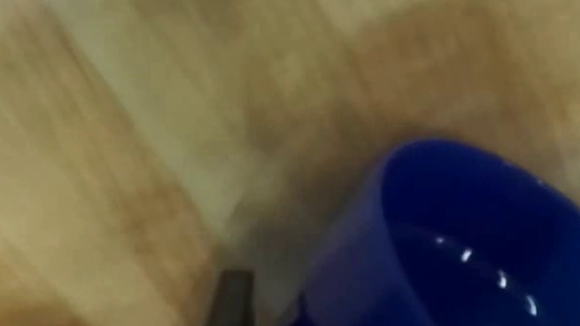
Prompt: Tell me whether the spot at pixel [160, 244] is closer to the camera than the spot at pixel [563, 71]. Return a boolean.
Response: False

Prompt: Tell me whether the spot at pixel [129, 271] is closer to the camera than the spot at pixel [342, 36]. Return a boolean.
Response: False

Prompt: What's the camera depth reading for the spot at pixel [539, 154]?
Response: 17.1 cm.

